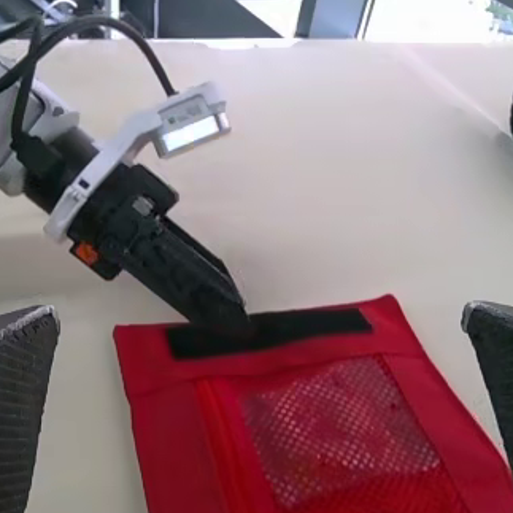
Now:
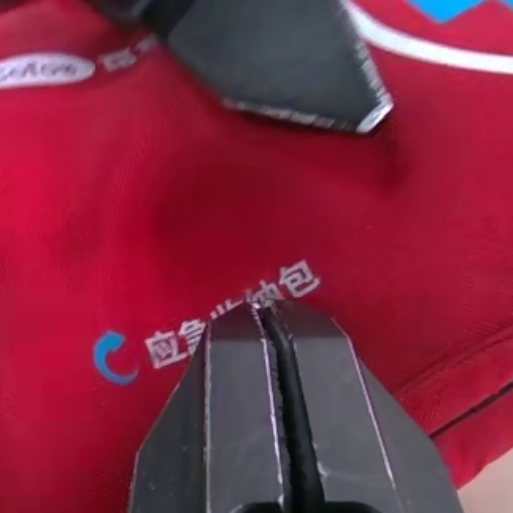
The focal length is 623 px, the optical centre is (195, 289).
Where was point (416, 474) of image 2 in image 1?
on the gripper
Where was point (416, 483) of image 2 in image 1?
on the gripper
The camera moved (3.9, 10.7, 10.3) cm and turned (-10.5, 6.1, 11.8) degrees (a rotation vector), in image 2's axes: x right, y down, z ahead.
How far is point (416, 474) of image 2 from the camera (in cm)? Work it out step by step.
In image 1: it moves with the camera, so can't triangulate
Depth by eye ≈ 6.1 cm
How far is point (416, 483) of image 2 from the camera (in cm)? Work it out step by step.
In image 1: it moves with the camera, so can't triangulate
Depth by eye ≈ 6.0 cm
